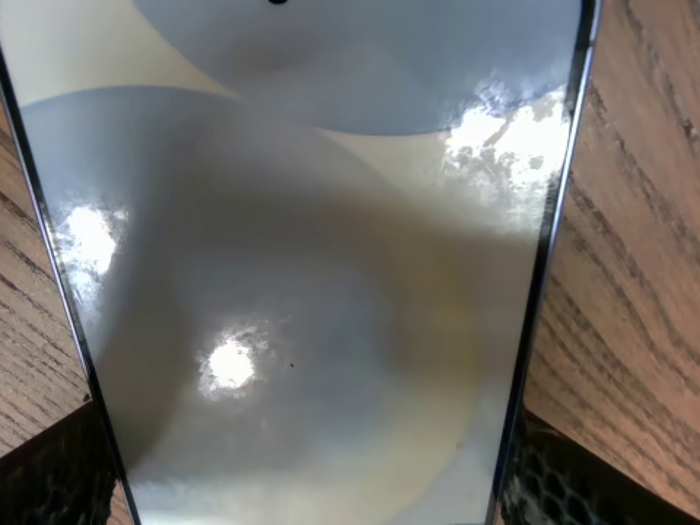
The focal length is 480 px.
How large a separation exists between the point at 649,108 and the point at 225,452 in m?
0.092

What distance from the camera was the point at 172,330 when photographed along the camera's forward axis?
77 mm

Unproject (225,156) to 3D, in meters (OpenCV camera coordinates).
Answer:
(-0.018, -0.015, 0.066)

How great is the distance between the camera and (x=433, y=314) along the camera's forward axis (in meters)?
0.077

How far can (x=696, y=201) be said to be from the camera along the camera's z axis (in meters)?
0.080

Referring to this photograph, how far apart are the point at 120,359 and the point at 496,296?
6.4cm

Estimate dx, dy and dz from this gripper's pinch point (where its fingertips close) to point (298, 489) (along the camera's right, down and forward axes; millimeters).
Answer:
(-2, 10, -3)

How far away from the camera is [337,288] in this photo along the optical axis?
0.245 ft

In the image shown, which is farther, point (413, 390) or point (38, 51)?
point (413, 390)

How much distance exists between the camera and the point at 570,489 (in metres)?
0.072

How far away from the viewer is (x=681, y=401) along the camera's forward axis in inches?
3.84

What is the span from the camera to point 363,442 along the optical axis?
0.087m

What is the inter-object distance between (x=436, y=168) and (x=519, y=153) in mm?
12

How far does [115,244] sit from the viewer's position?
7.1cm

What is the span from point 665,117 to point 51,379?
0.383ft

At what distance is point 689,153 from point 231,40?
7.1 centimetres

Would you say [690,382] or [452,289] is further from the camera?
[690,382]

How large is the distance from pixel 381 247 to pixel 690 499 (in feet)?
0.320

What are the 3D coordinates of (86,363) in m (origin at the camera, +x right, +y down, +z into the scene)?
(-0.047, 0.018, 0.081)

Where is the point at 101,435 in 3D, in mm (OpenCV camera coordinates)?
(-45, 31, 82)

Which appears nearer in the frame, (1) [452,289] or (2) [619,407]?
(1) [452,289]

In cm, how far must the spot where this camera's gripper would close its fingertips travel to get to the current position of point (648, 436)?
6.9

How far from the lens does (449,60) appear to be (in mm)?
62

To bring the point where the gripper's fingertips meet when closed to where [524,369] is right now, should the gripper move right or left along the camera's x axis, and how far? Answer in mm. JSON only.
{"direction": "right", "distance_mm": 37}
